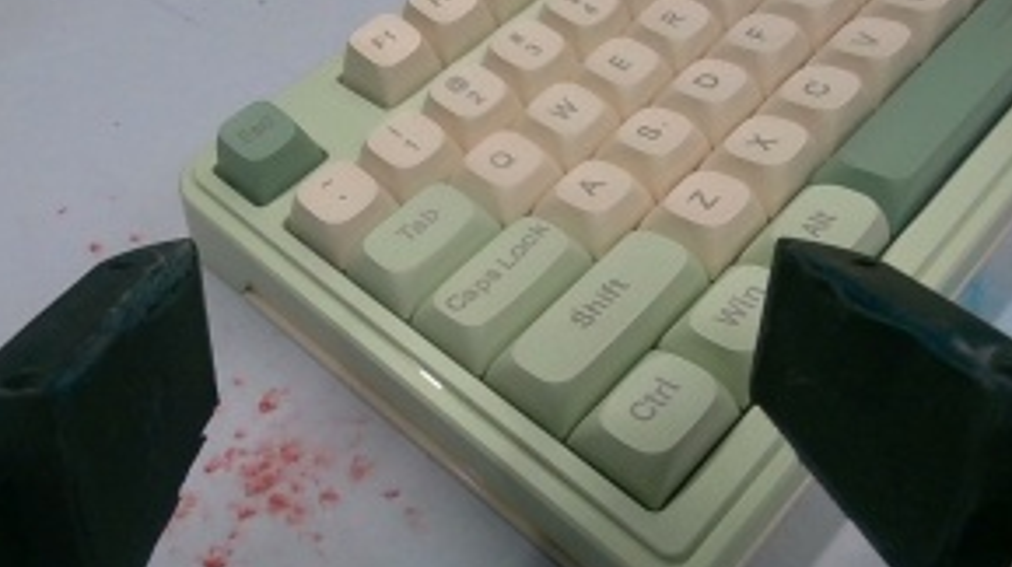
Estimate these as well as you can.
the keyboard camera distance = 15.8 centimeters
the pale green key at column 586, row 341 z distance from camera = 12.6 centimeters
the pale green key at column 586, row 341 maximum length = 4.1 centimeters
